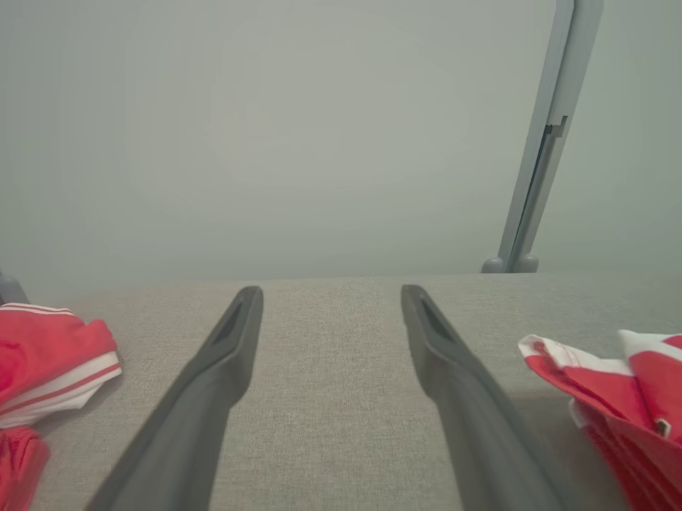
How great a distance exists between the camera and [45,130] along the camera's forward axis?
0.543m

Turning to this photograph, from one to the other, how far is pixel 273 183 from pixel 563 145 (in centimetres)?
51.4

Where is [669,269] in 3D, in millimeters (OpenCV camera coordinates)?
(714, 29, 730)

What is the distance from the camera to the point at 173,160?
0.580 meters

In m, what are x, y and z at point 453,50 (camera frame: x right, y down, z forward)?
(0.172, -0.312, 0.536)

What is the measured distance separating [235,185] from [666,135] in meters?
0.768

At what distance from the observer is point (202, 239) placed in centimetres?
64.5

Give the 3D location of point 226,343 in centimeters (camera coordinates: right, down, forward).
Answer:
(-2.7, 2.1, 8.2)

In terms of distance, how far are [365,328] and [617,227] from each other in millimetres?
668

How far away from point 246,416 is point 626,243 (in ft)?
2.696

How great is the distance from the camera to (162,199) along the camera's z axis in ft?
1.990

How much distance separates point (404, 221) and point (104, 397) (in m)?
0.533

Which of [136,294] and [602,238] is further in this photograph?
[602,238]

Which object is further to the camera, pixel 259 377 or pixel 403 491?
pixel 259 377

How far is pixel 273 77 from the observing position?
53.8 cm

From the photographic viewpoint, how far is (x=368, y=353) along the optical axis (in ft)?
0.894

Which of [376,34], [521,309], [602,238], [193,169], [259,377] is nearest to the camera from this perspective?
[259,377]

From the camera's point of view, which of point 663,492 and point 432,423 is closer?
point 663,492

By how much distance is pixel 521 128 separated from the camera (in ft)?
1.944

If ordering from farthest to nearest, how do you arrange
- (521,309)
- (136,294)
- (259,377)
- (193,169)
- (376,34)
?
(193,169) → (376,34) → (136,294) → (521,309) → (259,377)

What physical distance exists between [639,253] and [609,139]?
0.896 feet

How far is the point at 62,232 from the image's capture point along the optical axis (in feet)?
2.034

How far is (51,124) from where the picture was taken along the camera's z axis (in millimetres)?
539
